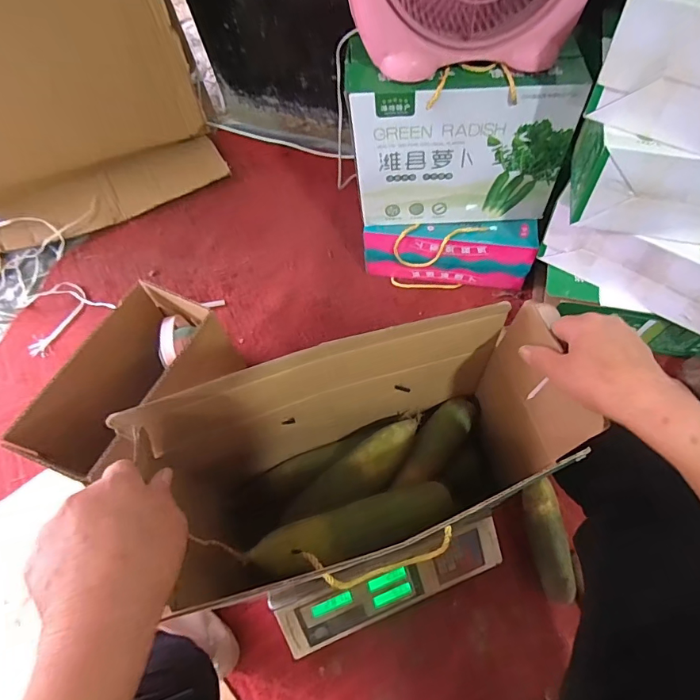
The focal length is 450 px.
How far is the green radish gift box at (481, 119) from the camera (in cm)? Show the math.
Opposite edges: (343, 93), (589, 93)
Actual size ≈ 41.8 cm
Size in the image = 589 − 343 = 246 px
Distance = focal length × actual size / size in the image = 450 × 41.8 / 246 = 76.5 cm
